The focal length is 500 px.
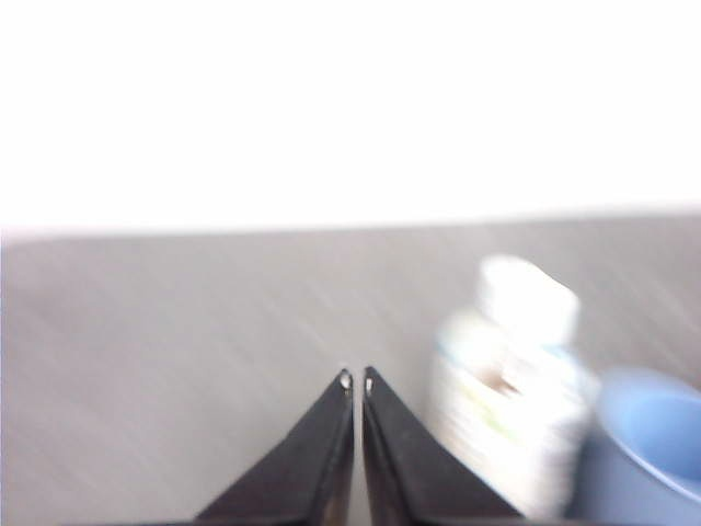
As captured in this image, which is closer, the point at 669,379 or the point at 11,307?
the point at 669,379

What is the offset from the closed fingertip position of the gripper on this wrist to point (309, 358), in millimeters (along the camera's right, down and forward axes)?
(-48, 62, 352)

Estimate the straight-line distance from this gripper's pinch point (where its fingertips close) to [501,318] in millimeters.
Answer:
122

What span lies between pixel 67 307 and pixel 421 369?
373mm

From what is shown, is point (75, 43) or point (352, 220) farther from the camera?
point (352, 220)

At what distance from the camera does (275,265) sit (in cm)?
60.7

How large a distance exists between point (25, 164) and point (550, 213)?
720mm

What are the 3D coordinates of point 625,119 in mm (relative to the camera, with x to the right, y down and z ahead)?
(386, -208, 723)

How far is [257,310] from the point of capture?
53.4 cm

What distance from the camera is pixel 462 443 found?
25.1 cm

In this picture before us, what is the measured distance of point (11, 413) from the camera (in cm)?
40.8

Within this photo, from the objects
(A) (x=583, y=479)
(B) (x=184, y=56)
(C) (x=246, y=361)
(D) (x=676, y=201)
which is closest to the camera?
(A) (x=583, y=479)

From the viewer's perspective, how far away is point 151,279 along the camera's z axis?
22.60 inches

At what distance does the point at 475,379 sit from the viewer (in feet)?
0.76

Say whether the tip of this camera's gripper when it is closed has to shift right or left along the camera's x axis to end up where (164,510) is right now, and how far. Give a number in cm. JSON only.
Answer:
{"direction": "left", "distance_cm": 13.5}

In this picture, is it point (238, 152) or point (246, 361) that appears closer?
point (246, 361)

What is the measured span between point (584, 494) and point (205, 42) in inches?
22.79

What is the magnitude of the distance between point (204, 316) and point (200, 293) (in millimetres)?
42

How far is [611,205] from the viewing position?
0.79 meters

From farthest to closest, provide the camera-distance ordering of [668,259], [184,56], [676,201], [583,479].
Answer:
[676,201], [668,259], [184,56], [583,479]

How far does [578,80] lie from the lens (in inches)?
26.91

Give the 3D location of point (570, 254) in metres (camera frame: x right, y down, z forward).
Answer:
(0.278, -0.012, 0.656)

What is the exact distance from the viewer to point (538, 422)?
0.24 m

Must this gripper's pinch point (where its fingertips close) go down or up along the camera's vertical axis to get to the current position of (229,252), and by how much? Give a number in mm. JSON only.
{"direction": "up", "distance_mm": 44}

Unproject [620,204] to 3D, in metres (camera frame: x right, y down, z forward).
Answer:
(0.415, -0.094, 0.793)

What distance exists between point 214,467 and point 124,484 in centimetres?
6.3

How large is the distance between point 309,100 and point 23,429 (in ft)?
1.52
